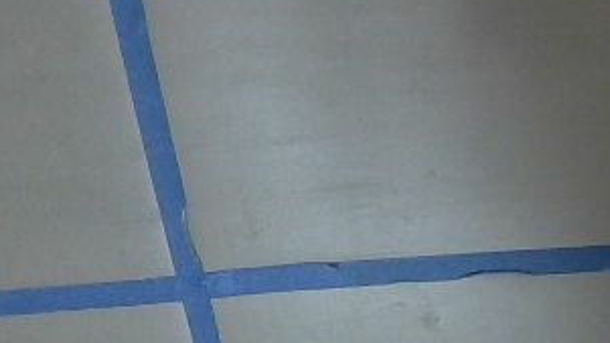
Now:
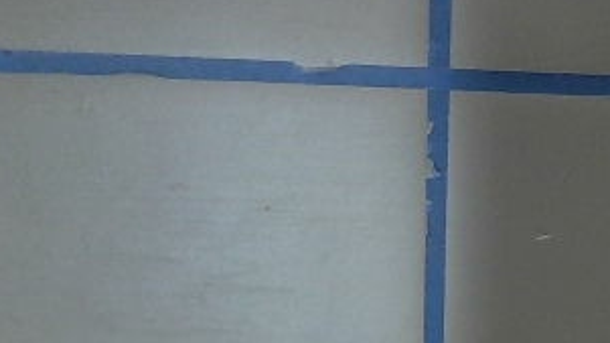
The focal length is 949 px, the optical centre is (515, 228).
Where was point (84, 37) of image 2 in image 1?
[428, 237]
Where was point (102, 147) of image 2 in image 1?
out of view
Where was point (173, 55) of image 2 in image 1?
[541, 248]
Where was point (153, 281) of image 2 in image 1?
out of view
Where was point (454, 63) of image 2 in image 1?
out of view
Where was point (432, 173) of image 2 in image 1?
out of view
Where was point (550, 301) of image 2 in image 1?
out of view
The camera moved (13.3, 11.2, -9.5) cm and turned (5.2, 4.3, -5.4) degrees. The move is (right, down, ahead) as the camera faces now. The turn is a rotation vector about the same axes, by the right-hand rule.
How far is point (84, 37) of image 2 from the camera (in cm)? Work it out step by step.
In image 1: (428, 237)
Lens distortion: small
Corrected for the turn = (428, 237) rotated by (-5.2, -4.3, 5.4) degrees = (350, 312)
Disparity in y = 312 - 37 = 275 px
Pixels from centre = 312 - 228 = 84 px
Depth = (focal length * move down - pixels from centre * move ahead) / disparity = (949 * 11.2 - 84 * (-9.5)) / 275 = (10628.8 - (-798)) / 275 = 11426.8 / 275 = 41.6 cm
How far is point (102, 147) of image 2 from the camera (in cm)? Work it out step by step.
In image 1: out of view, so can't triangulate
Depth by eye: about 42.9 cm
